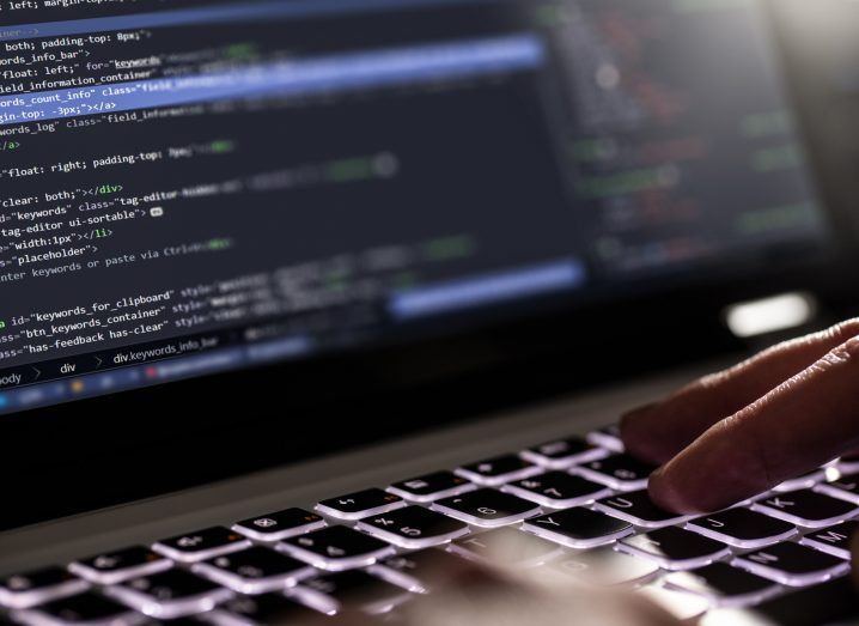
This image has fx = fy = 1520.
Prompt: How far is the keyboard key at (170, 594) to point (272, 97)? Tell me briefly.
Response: About 3.7 inches apart.

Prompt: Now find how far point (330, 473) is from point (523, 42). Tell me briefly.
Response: Around 3.7 inches.

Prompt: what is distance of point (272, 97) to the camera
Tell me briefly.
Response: Roughly 10.2 inches from the viewpoint.

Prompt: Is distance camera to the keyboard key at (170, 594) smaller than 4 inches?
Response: No.

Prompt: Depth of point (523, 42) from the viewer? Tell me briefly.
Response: Approximately 11.3 inches.

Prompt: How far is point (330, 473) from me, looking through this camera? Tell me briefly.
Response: Around 9.8 inches.

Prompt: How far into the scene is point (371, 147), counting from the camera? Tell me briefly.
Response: About 10.6 inches from the camera.

